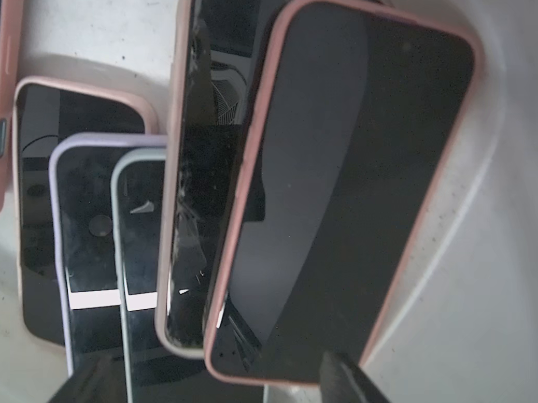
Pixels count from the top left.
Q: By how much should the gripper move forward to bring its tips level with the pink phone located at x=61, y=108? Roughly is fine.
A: 10 centimetres
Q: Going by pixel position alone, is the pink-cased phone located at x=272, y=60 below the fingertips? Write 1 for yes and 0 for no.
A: 0
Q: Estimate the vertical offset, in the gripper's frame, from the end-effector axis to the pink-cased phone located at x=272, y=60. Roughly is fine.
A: up 6 centimetres
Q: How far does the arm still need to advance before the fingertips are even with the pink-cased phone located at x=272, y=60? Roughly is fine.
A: 6 centimetres
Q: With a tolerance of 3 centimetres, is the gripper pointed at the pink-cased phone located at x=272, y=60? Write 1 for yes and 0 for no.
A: 0
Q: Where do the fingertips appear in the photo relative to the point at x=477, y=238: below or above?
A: below
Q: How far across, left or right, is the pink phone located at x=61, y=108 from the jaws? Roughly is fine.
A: left 8 centimetres
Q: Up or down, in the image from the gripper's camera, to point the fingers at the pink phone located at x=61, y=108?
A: up
